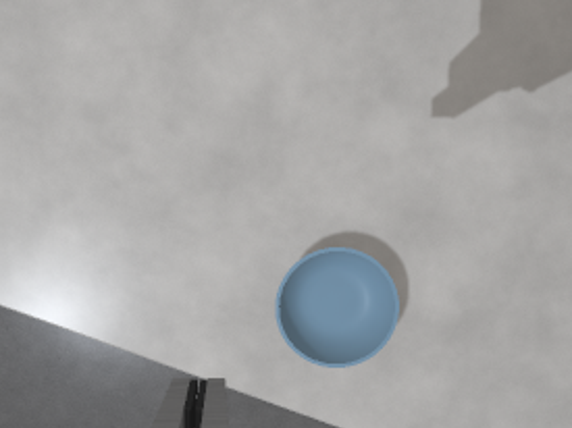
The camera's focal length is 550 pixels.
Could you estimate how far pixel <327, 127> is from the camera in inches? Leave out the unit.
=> 16.7
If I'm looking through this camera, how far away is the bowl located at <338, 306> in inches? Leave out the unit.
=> 17.0
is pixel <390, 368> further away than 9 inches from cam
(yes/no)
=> yes
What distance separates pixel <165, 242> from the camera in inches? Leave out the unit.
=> 16.7
